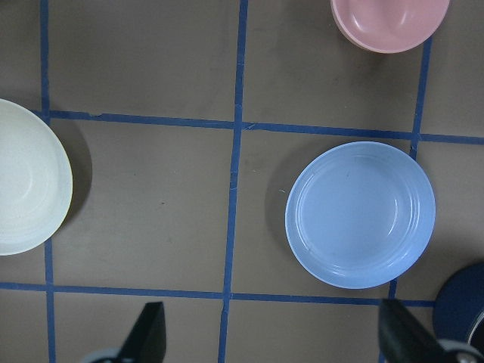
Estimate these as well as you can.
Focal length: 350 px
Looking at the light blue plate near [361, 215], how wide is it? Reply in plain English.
The true width of the light blue plate near [361, 215] is 20.0 cm.

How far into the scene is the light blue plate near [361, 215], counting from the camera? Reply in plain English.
The range from the camera to the light blue plate near [361, 215] is 48.3 cm.

